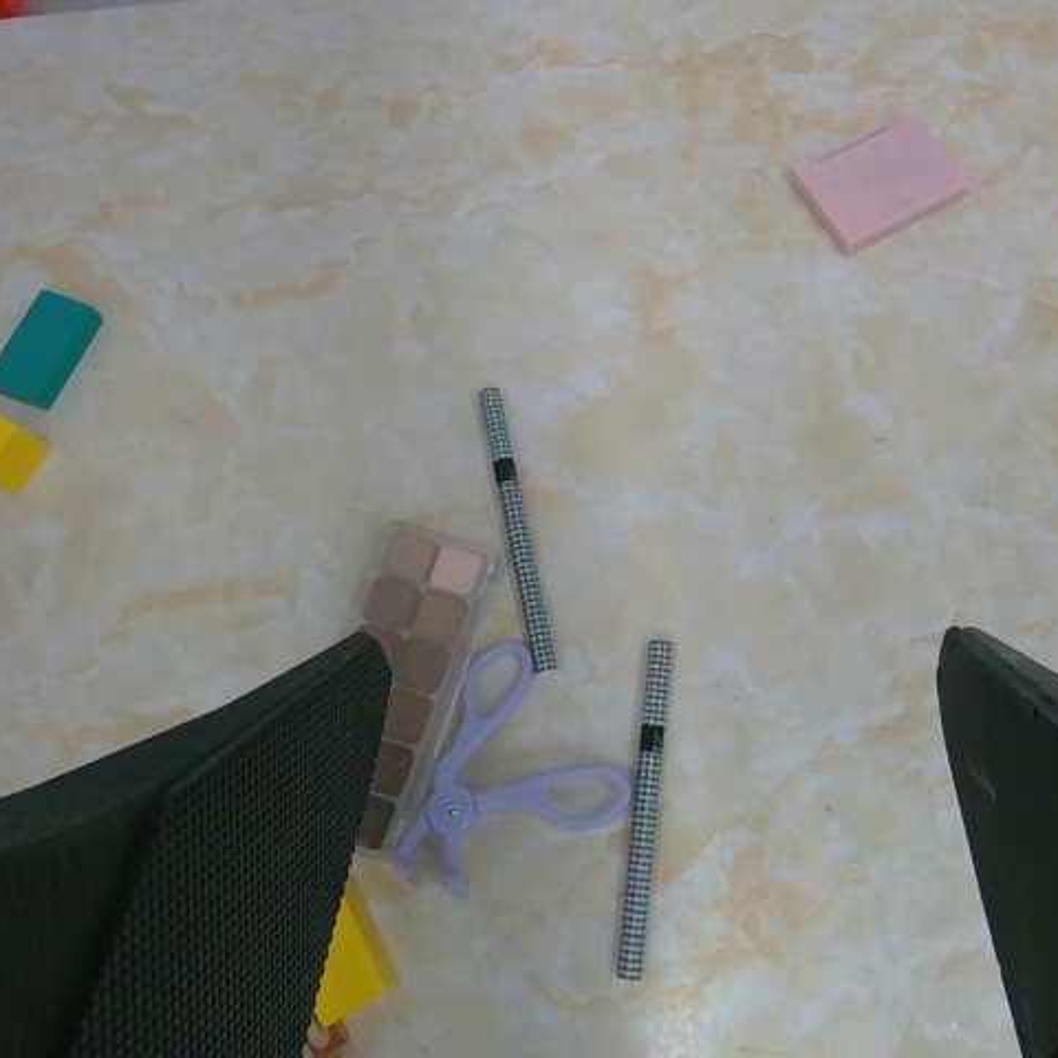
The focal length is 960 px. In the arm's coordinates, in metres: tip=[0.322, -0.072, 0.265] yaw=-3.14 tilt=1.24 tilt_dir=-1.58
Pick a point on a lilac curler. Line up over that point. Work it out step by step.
Lilac curler: pixel (455, 805)
Spot straight below the gripper: (639, 801)
Offset right in the image: about -0.071 m
Offset up in the image: about -0.003 m
Image right, in the arm's axes = (cos(yaw), sin(yaw)) = (cos(-3.14), sin(-3.14)) = (-1.000, -0.002)
Image up, in the arm's axes = (-sin(yaw), cos(yaw)) = (0.002, -1.000)
Move = offset right * image right + offset up * image up = -0.071 * (-1.000, -0.002) + (-0.003) * (0.002, -1.000) = (0.071, 0.003) m
New position = tip + move = (0.322, -0.072) + (0.071, 0.003) = (0.393, -0.069) m
Distance to move = sqrt(0.071^2 + 0.003^2) = 0.071 m
Lined up to begin with (within 0.02 m)? 0.071 >= 0.02, so no
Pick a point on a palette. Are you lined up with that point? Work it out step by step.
Palette: pixel (435, 571)
Spot straight below the gripper: (639, 801)
Offset right in the image: about -0.087 m
Offset up in the image: about 0.093 m
Image right, in the arm's axes = (cos(yaw), sin(yaw)) = (cos(-3.14), sin(-3.14)) = (-1.000, -0.002)
Image up, in the arm's axes = (-sin(yaw), cos(yaw)) = (0.002, -1.000)
Move = offset right * image right + offset up * image up = -0.087 * (-1.000, -0.002) + 0.093 * (0.002, -1.000) = (0.087, -0.093) m
New position = tip + move = (0.322, -0.072) + (0.087, -0.093) = (0.409, -0.165) m
Distance to move = sqrt(0.087^2 + (-0.093)^2) = 0.127 m
Lined up (within 0.02 m)? 0.127 >= 0.02, so no
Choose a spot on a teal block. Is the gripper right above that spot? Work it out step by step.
Teal block: pixel (38, 358)
Spot straight below the gripper: (639, 801)
Offset right in the image: about -0.266 m
Offset up in the image: about 0.183 m
Image right, in the arm's axes = (cos(yaw), sin(yaw)) = (cos(-3.14), sin(-3.14)) = (-1.000, -0.002)
Image up, in the arm's axes = (-sin(yaw), cos(yaw)) = (0.002, -1.000)
Move = offset right * image right + offset up * image up = -0.266 * (-1.000, -0.002) + 0.183 * (0.002, -1.000) = (0.266, -0.182) m
New position = tip + move = (0.322, -0.072) + (0.266, -0.182) = (0.588, -0.254) m
Distance to move = sqrt(0.266^2 + (-0.182)^2) = 0.322 m
Lined up (within 0.02 m)? 0.322 >= 0.02, so no
